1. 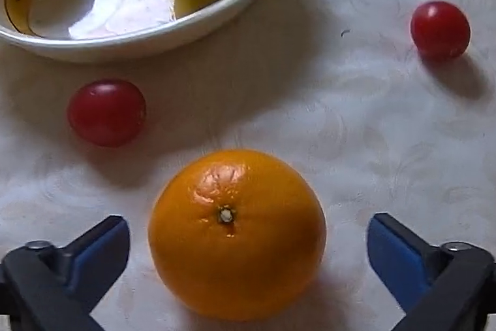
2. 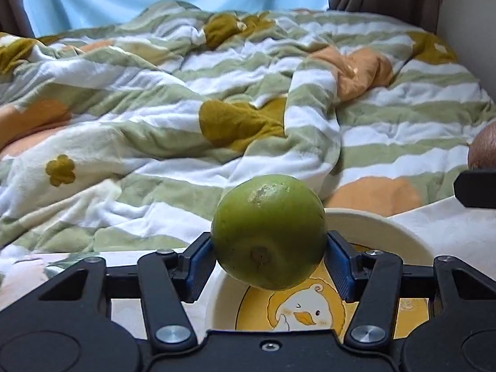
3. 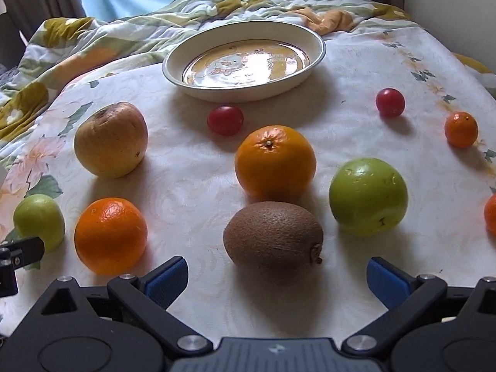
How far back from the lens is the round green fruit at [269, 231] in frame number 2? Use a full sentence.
The picture puts the round green fruit at [269, 231] in frame number 2 at a depth of 11.4 cm.
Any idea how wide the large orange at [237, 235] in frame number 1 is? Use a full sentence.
The width of the large orange at [237, 235] in frame number 1 is 5.3 cm.
